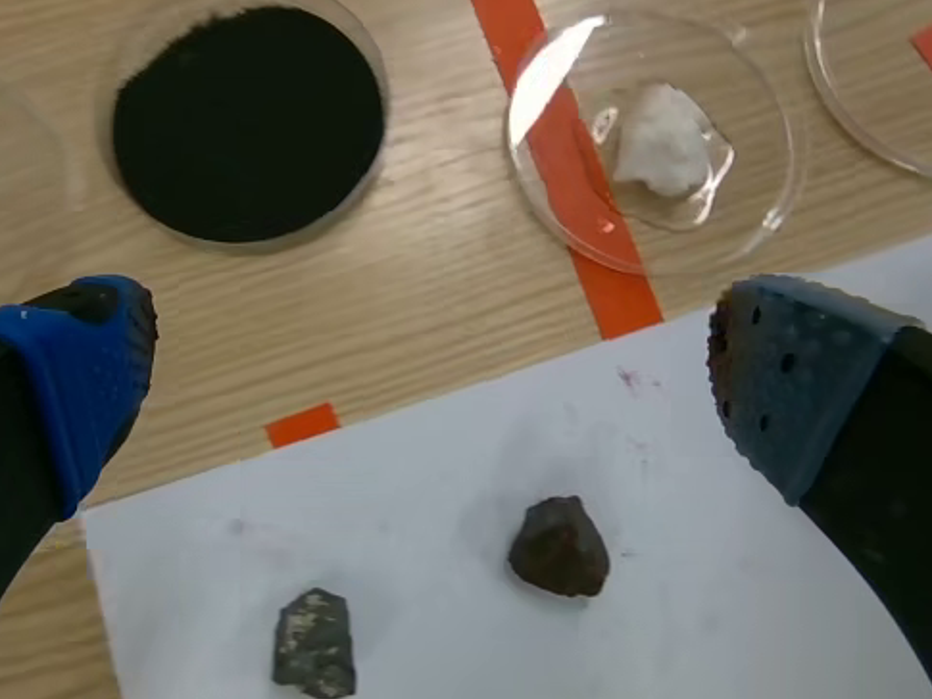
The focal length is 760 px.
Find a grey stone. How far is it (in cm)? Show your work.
Pixel: (312, 642)
Endpoints: (313, 588), (313, 698)
Size in the image = 698 - 588 = 110 px
Actual size ≈ 2.6 cm
Depth = focal length · actual size / size in the image = 760 · 2.6 / 110 = 18.0 cm
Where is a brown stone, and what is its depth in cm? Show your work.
Pixel: (560, 546)
Endpoints: (521, 528), (609, 563)
Size in the image = √((609 - 521)² + (563 - 528)²) = 95 px
Actual size ≈ 2.5 cm
Depth = focal length · actual size / size in the image = 760 · 2.5 / 95 = 20.0 cm
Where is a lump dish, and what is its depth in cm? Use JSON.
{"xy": [652, 141], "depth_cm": 22.3}
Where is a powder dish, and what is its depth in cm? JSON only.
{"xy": [246, 121], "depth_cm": 23.4}
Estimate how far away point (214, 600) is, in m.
0.207
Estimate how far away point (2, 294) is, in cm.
22.5
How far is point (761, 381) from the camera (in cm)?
9.9
